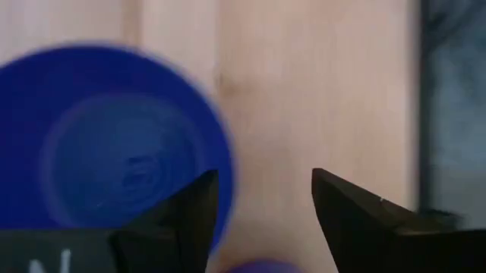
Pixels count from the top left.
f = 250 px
**Question:** Are my finger tips less than 9 in off from the blue mini bowl seen at (x=112, y=135)?
**Answer:** Yes

